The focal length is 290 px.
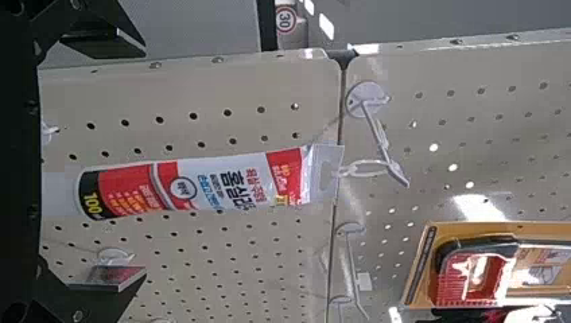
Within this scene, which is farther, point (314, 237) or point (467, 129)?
point (314, 237)

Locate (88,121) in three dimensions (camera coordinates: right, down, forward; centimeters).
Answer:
(-16.7, -3.6, 24.3)

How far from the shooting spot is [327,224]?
35.0 centimetres

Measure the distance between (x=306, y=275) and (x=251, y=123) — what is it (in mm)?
253

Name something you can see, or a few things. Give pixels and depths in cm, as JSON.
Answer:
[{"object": "tube", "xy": [189, 186], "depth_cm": 17.0}]

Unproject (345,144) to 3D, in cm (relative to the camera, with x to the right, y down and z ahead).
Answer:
(5.6, -2.0, 28.2)

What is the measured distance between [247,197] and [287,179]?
27 millimetres

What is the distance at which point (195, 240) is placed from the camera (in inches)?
13.54

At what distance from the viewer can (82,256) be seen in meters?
0.342

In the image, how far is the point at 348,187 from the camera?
31.6 centimetres

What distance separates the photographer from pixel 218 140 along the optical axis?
266 millimetres

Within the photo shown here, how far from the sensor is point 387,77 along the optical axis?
24.5 centimetres

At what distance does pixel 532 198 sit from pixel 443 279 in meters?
0.179

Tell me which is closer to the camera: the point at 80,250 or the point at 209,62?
the point at 209,62

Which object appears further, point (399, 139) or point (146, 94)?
point (399, 139)

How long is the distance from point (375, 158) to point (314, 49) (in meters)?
0.122

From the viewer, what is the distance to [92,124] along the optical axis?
0.247m

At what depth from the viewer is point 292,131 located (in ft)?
0.880
